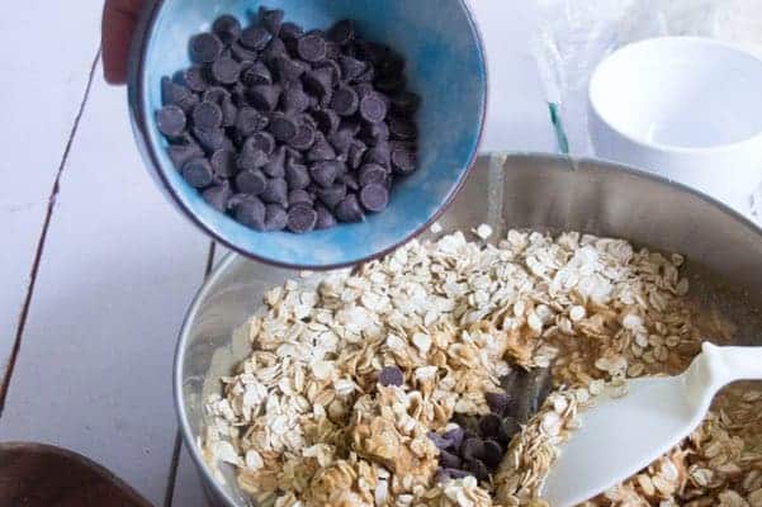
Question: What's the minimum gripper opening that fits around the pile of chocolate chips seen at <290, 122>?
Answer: 9.8 centimetres

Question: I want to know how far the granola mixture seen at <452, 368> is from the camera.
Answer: 73.7 centimetres

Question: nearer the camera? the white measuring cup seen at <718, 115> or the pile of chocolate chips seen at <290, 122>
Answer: The pile of chocolate chips

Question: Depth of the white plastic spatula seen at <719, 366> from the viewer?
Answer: 67.6 centimetres

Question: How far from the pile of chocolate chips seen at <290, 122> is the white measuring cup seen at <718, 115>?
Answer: 27.2 centimetres

